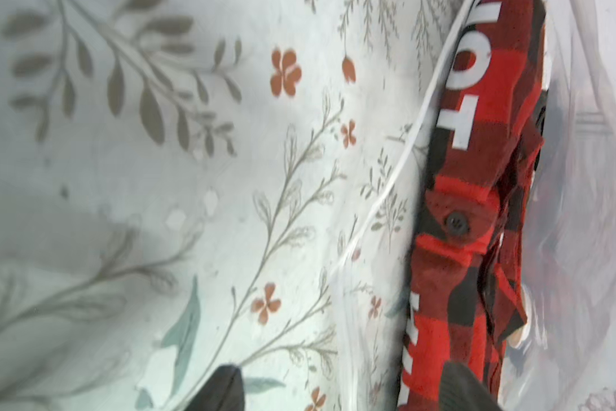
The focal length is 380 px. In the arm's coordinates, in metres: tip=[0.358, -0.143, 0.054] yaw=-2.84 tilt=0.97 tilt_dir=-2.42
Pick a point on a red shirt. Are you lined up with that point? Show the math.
Red shirt: pixel (474, 138)
Where the gripper would land if lowered vertically: (242, 327)
Error right in the picture ~ 0.123 m
Error up in the picture ~ 0.052 m
Picture right, in the arm's axes = (cos(yaw), sin(yaw)) = (cos(-2.84), sin(-2.84)) = (-0.955, -0.297)
Picture up, in the arm's axes = (-sin(yaw), cos(yaw)) = (0.297, -0.955)
Move = error right * picture right + error up * picture up = 0.123 * (-0.955, -0.297) + 0.052 * (0.297, -0.955) = (-0.102, -0.086) m
Goal = tip + move = (0.358, -0.143) + (-0.102, -0.086) = (0.256, -0.229) m
Length of the move = sqrt((-0.102)**2 + (-0.086)**2) = 0.133 m
Lined up (within 0.02 m)? 0.133 >= 0.02, so no
